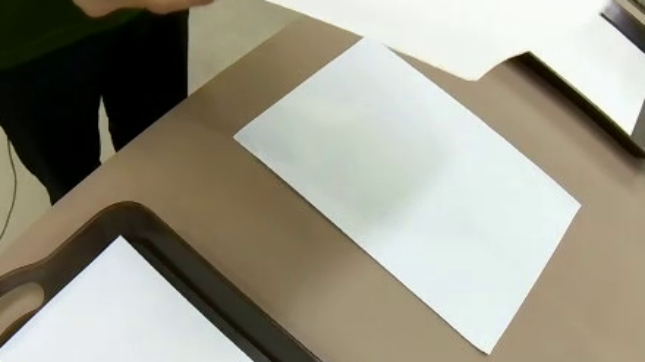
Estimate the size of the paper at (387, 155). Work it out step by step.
True span: about 29.4 cm
Edges: (304, 83), (534, 281)
Apparent span = sqrt((534 - 304)^2 + (281 - 83)^2) = 303 px
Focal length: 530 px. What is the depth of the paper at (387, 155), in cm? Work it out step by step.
Distance = focal length * true span / apparent span = 530 * 29.4 / 303 = 51.4 cm
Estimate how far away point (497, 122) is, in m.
0.54
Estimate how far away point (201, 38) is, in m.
1.65
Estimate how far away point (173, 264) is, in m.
0.40
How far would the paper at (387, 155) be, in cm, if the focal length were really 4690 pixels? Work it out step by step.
Distance = focal length * true span / apparent span = 4690 * 29.4 / 303 = 455.1 cm
